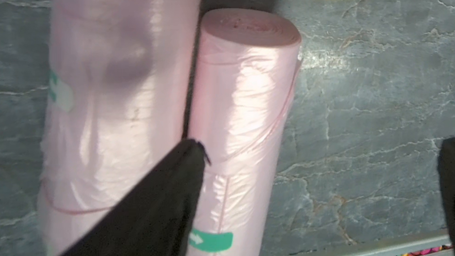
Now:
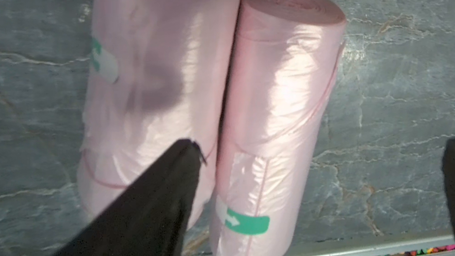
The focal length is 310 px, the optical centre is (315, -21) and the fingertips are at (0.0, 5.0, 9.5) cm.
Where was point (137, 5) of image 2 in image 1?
[91, 38]
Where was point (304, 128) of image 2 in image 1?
[263, 144]
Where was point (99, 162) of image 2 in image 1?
[57, 190]
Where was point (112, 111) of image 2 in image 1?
[69, 139]
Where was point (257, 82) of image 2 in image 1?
[215, 103]
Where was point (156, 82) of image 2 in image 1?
[112, 110]
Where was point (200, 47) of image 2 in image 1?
[156, 74]
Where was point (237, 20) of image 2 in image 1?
[195, 45]
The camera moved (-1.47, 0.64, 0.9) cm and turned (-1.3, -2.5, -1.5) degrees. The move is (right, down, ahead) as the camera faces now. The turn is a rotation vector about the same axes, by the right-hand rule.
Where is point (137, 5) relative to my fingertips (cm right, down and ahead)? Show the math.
Same point in image 1: (91, 38)
Lens distortion: small
Corrected for the turn = (91, 38) rotated by (1.3, 2.5, 1.5) degrees = (110, 24)
Shift in x = 110 - 137 = -27 px
Pixels from centre = 110 - 315 = -205 px
Depth = (focal length * move right - pixels from centre * move ahead) / shift = (310 * (-1.47) - (-205) * 0.9) / (-27) = (-455.7 - (-184.5)) / (-27) = -271.2 / (-27) = 10.0 cm
Right of the camera = (x - centre x) * depth / focal length = (137 - 315) * 10.0 / 310 = -5.7 cm
Down from the camera = (y - centre y) * depth / focal length = (5 - (-21)) * 10.0 / 310 = 0.8 cm
Offset = (right, down, depth) - fingertips = (-5.7, 0.8, 10.0) - (0.0, 5.0, 9.5) = (-5.7, -4.2, 0.5) cm
Between the fingers? no
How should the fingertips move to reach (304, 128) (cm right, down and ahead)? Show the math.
Same point in image 1: (263, 144)
Lens distortion: small
Corrected for the turn = (263, 144) rotated by (1.3, 2.5, 1.5) degrees = (273, 133)
Shift in x = 273 - 304 = -31 px
Pixels from centre = 273 - 315 = -42 px
Depth = (focal length * move right - pixels from centre * move ahead) / shift = (310 * (-1.47) - (-42) * 0.9) / (-31) = (-455.7 - (-37.8)) / (-31) = -417.9 / (-31) = 13.5 cm
Right of the camera: about -0.5 cm
Down from the camera: about 6.0 cm
Offset = (right, down, depth) - fingertips = (-0.5, 6.0, 13.5) - (0.0, 5.0, 9.5) = (-0.5, 1.0, 4.0) cm
Between the fingers? no
